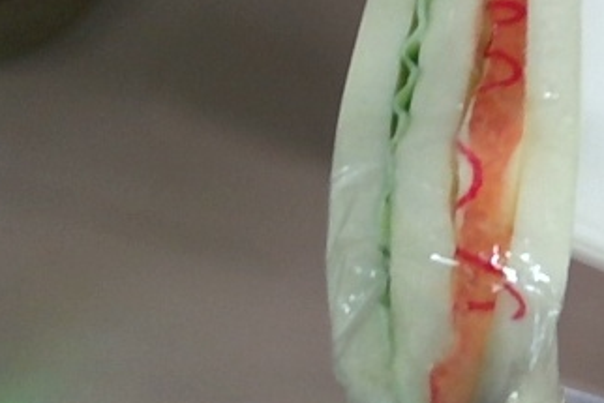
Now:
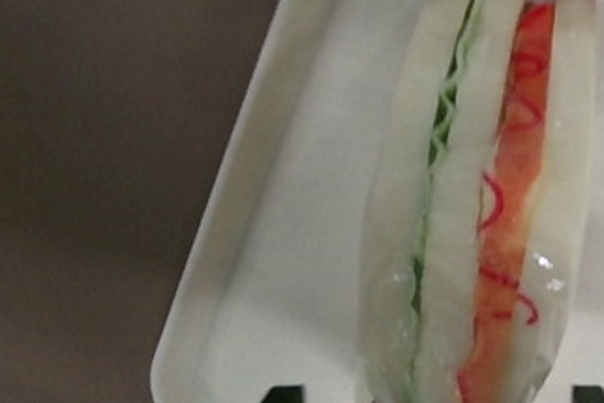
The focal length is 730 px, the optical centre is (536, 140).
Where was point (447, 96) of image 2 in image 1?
moved
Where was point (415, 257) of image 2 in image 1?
moved
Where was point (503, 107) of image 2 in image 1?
moved
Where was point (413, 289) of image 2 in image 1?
moved
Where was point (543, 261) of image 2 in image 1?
moved
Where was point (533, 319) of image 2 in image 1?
moved
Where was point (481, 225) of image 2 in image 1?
moved
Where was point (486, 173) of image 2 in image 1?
moved
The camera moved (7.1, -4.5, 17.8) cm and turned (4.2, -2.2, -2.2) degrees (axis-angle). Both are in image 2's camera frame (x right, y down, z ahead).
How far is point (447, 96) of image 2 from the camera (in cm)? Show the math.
Same point in image 1: it moved, so can't triangulate
Depth by eye ≈ 17.0 cm
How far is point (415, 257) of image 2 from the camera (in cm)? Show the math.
Same point in image 1: it moved, so can't triangulate
Depth by eye ≈ 15.7 cm
